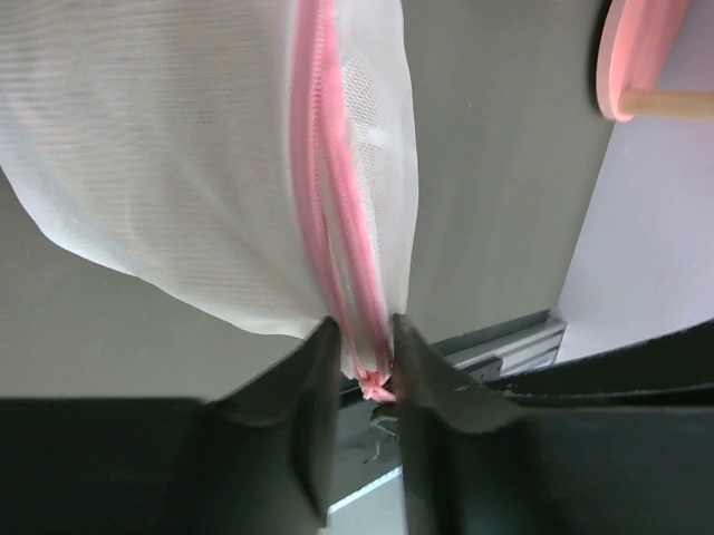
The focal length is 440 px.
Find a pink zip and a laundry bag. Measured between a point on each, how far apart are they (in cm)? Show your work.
Pink zip: at (318, 112), depth ≈ 13.0 cm
Laundry bag: at (216, 149), depth ≈ 14.9 cm
Difference across the image ≈ 3.7 cm
Depth difference = 14.9 − 13.0 = 1.9 cm
Distance = √(difference across the image² + depth difference²) = √(3.7² + 1.9²) = 4.2 cm
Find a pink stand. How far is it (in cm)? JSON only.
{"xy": [640, 30], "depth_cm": 49.6}
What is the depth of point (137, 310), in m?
0.25
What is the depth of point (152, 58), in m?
0.14
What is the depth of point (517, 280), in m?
0.56
